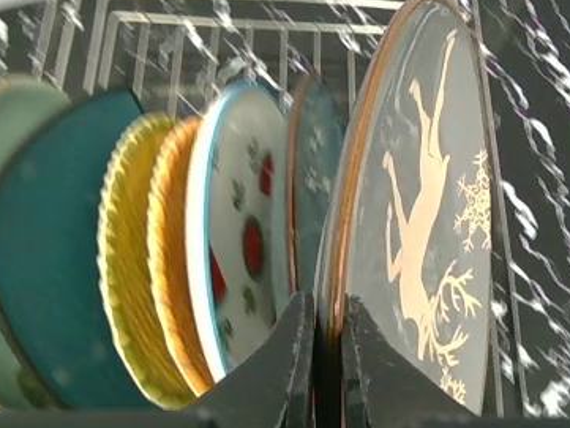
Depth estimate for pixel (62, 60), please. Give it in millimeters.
565mm
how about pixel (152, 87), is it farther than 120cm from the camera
Nope
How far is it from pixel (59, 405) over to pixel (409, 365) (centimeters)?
26.5cm
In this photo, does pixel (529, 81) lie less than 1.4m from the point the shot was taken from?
Yep
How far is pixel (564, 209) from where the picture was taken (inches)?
20.2in
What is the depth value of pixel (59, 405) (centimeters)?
31.5cm
